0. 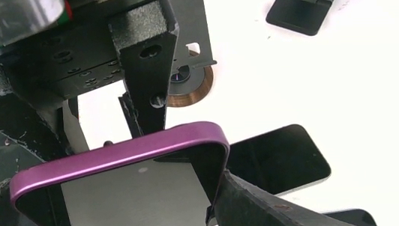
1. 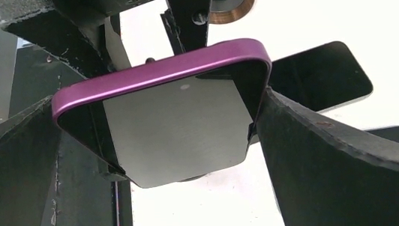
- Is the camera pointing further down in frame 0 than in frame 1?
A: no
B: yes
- A
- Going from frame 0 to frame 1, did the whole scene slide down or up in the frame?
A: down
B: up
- B
